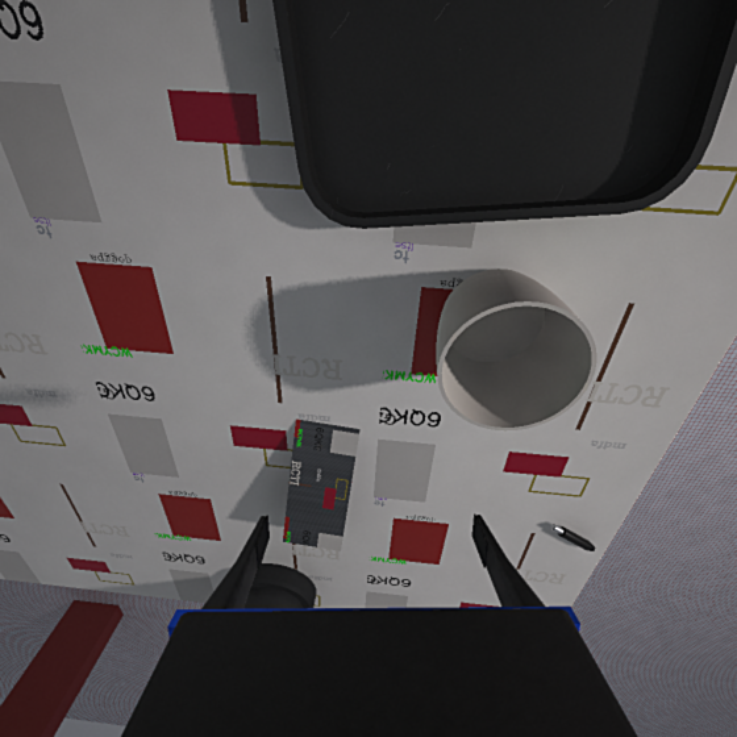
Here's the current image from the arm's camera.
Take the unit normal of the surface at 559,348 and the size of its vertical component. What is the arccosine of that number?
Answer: 84 degrees.
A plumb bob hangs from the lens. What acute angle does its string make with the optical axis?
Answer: 33 degrees.
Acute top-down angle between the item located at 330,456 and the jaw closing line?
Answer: 83 degrees.
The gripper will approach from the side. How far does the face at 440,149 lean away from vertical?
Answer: 90 degrees.
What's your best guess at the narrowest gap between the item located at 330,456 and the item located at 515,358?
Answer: 98 millimeters.
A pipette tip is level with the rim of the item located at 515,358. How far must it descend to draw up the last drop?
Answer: 60 millimeters.
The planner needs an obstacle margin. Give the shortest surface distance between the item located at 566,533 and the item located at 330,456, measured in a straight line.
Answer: 178 millimeters.
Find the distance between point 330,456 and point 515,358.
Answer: 160 millimeters.
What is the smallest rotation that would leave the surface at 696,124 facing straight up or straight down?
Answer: 89 degrees.
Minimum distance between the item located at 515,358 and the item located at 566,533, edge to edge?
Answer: 175 millimeters.
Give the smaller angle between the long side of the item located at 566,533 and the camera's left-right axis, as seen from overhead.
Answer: 32 degrees.
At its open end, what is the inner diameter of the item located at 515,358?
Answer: 72 millimeters.
